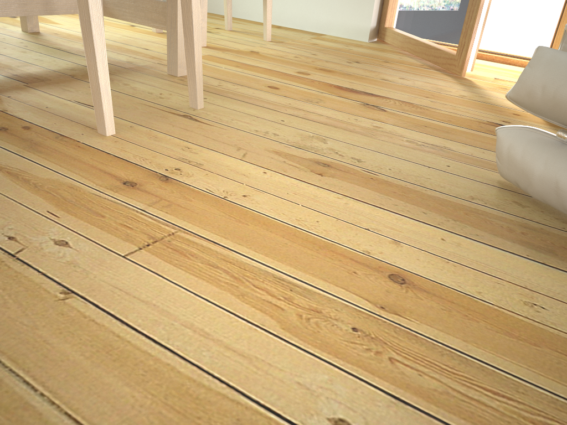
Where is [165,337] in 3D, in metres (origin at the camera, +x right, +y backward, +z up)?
(-0.14, -0.58, -0.17)

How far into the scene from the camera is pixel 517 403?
544 mm

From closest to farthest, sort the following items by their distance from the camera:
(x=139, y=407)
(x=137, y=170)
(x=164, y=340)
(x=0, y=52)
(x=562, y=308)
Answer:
1. (x=139, y=407)
2. (x=164, y=340)
3. (x=562, y=308)
4. (x=137, y=170)
5. (x=0, y=52)

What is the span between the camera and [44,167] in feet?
3.16

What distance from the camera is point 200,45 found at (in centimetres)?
134

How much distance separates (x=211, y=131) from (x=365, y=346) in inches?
30.5

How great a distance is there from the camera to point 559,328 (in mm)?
668

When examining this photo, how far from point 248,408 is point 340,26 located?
8.89 feet

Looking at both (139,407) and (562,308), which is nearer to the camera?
(139,407)

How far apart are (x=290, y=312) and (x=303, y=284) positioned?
0.07 meters

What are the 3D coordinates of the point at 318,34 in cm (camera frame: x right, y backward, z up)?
(21, -292, 97)

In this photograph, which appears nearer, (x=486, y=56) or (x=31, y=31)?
(x=31, y=31)

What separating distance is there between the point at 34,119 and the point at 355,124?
0.84m

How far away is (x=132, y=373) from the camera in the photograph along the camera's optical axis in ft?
1.74

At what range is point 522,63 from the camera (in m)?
2.56

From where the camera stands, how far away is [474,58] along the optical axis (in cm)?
210

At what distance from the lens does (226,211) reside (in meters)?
0.87

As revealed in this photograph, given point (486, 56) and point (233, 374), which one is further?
point (486, 56)

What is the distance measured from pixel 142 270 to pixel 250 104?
88cm

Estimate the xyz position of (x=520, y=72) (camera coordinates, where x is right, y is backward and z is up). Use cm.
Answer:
(117, -243, 62)

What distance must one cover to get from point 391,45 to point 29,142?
7.38 ft

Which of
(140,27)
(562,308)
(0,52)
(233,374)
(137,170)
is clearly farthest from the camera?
(140,27)

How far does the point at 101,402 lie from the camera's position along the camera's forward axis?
1.62 ft
